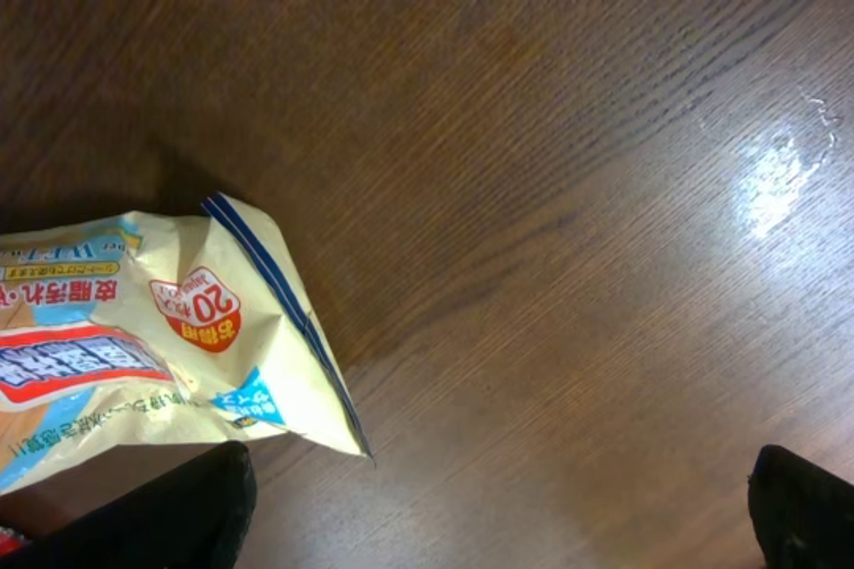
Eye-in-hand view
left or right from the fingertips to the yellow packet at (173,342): Left.
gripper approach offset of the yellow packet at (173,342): 92 mm.
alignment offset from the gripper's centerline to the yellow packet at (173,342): Left: 123 mm; down: 29 mm.
